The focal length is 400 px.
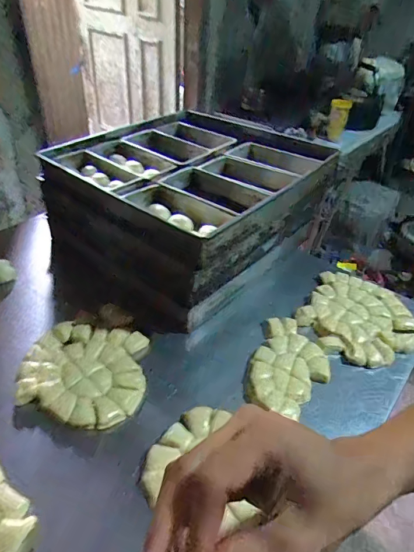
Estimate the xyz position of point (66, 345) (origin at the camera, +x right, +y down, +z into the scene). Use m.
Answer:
(-0.232, 0.115, 0.660)

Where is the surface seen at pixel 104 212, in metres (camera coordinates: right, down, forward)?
(-0.179, -0.111, 0.694)

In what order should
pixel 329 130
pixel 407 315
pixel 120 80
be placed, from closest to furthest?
pixel 407 315
pixel 329 130
pixel 120 80

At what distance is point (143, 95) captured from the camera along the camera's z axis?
2.10 meters

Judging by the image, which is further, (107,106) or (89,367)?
(107,106)

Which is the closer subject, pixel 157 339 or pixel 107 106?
pixel 157 339

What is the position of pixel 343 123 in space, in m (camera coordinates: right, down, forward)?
(0.644, -0.719, 1.884)

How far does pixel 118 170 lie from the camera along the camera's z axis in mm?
786

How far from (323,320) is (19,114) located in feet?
3.50

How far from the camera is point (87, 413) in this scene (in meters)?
0.57

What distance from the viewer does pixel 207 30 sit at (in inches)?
69.84

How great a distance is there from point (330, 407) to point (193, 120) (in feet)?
2.49

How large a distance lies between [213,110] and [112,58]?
1.893 feet

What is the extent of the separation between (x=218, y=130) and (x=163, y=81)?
1.30 metres

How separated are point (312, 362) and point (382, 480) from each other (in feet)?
1.44

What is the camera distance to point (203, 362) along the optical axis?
0.70 m

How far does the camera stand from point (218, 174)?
30.19 inches

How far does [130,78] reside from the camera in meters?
2.07

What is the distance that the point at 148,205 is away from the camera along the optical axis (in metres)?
0.70

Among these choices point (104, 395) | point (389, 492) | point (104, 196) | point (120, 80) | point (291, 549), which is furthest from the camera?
point (120, 80)

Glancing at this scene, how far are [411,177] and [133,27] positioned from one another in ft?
5.88

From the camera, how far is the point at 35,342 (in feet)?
2.19

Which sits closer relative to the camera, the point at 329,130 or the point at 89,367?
the point at 89,367
